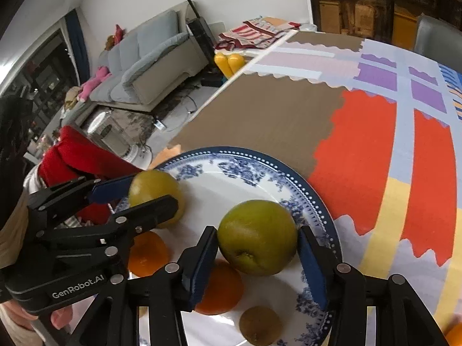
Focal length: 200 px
How much is the width of the green fruit at [257, 235] (cm)? Roughly is fine. Don't use digits.

Four centimetres.

Which sits closer to the camera, the plate or the large orange at [223, 293], in this frame?

The large orange.

